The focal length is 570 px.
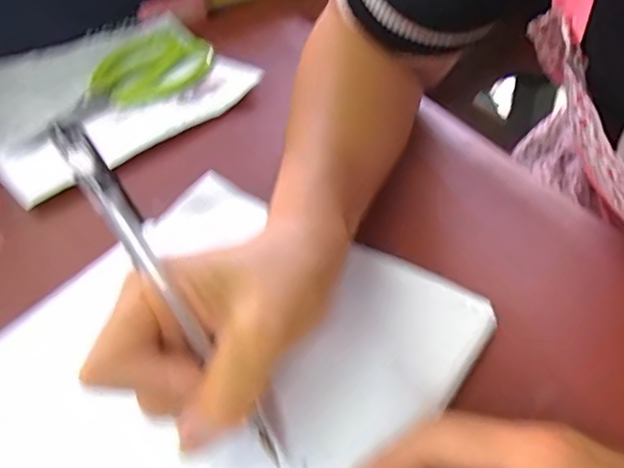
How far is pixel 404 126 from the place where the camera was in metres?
0.39

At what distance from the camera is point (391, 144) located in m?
0.38

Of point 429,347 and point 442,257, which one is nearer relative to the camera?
point 429,347

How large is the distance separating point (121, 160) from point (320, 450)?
0.28 meters

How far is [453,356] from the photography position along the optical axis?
11.19 inches

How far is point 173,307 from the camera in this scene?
23.6cm

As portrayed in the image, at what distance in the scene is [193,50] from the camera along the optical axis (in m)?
0.55

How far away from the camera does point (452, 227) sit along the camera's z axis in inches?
14.78

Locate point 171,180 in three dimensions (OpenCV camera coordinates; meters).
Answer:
(-0.104, -0.040, 0.436)

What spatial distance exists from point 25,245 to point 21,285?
1.22 inches

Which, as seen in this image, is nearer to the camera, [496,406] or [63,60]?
[496,406]

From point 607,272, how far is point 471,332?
13.8 centimetres

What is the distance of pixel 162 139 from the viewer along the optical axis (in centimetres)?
45.3

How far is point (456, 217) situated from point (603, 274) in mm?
105

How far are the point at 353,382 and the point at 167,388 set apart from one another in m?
0.09

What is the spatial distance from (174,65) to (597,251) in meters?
0.40

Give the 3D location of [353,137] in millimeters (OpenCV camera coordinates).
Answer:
(27, -62, 364)

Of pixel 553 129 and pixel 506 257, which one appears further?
pixel 553 129

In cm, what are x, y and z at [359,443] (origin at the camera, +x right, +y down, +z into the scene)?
(2.2, 9.7, 26.3)

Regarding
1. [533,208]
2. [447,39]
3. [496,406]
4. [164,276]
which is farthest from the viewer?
[533,208]

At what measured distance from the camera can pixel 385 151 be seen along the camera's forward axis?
1.240ft

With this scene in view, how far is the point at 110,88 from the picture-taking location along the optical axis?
20.20 inches

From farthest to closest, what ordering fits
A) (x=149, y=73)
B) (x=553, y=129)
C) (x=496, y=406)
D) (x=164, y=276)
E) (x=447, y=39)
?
(x=149, y=73) > (x=553, y=129) > (x=447, y=39) > (x=496, y=406) > (x=164, y=276)
